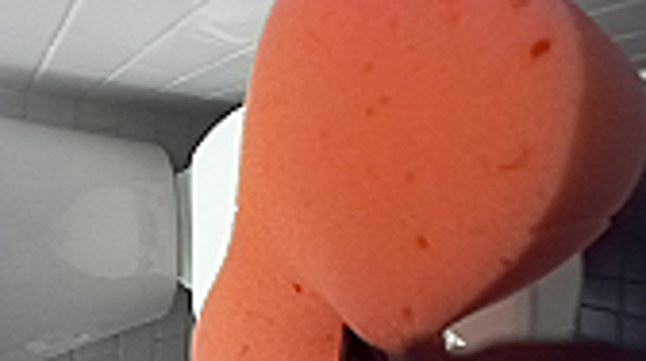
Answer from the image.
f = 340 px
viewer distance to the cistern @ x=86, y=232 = 52.1 cm.
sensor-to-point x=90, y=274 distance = 52.5 cm.
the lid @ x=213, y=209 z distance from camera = 47.5 cm.
